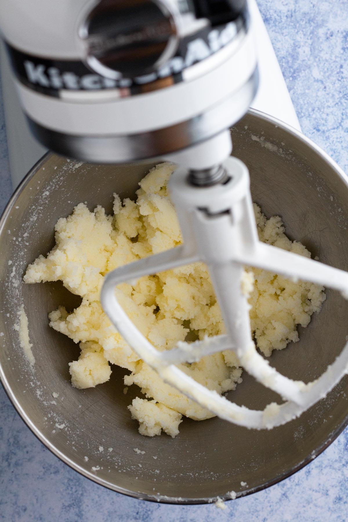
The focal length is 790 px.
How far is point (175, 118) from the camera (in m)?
0.403
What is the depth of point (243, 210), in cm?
45.3
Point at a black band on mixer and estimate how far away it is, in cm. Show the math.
Position in the image: (92, 80)
Endpoints: (21, 82), (246, 26)
Apparent span = √((246 - 21)² + (82 - 26)²) = 232 px
True span ≈ 11.5 cm
Depth = focal length × true span / apparent span = 790 × 11.5 / 232 = 39.2 cm
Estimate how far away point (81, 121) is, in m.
0.408
